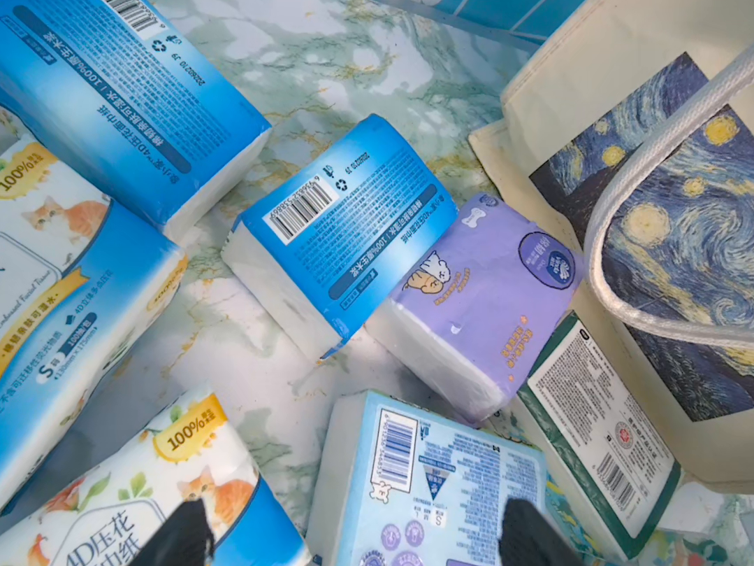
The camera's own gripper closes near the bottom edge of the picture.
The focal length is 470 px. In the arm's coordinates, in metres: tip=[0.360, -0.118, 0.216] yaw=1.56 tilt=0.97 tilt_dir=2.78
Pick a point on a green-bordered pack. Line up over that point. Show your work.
Green-bordered pack: pixel (590, 432)
Spot straight below the gripper: (184, 499)
Gap right in the image: about 0.264 m
Gap up in the image: about 0.037 m
Image right, in the arm's axes = (cos(yaw), sin(yaw)) = (cos(1.56), sin(1.56)) = (0.011, 1.000)
Image up, in the arm's axes = (-sin(yaw), cos(yaw)) = (-1.000, 0.011)
Move = gap right * image right + gap up * image up = 0.264 * (0.011, 1.000) + 0.037 * (-1.000, 0.011) = (-0.034, 0.264) m
New position = tip + move = (0.360, -0.118) + (-0.034, 0.264) = (0.326, 0.146) m
Length of the move = sqrt((-0.034)^2 + 0.264^2) = 0.266 m
Lined up to begin with (within 0.02 m)? 0.266 >= 0.02, so no
